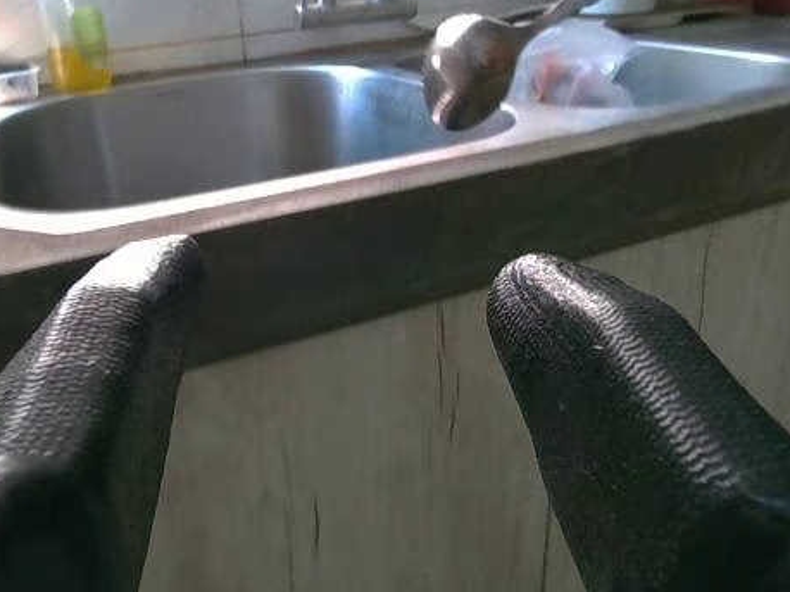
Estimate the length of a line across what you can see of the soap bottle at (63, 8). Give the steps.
Real size: about 6.3 cm
Edge pixels: (42, 12), (97, 4)
Size in pixels = sqrt((97 - 42)^2 + (12 - 4)^2) = 56 px
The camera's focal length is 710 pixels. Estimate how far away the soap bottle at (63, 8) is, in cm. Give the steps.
Depth = focal length * real size / size in pixels = 710 * 6.3 / 56 = 79.9 cm
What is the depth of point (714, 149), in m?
0.530
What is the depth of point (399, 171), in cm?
46.7
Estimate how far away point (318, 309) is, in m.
0.436
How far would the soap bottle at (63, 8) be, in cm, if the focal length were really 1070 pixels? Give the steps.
Depth = focal length * real size / size in pixels = 1070 * 6.3 / 56 = 120.4 cm
